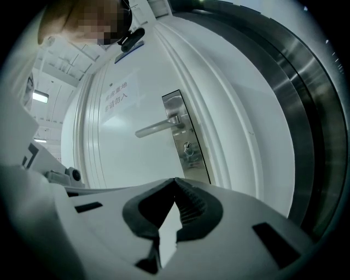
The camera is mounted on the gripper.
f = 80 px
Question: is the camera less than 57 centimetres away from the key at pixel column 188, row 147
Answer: Yes

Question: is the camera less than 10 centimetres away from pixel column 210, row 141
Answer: No

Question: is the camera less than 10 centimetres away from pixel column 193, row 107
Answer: No

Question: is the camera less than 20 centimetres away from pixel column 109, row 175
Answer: No

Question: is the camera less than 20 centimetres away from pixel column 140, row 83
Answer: No

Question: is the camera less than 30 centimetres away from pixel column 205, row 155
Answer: Yes

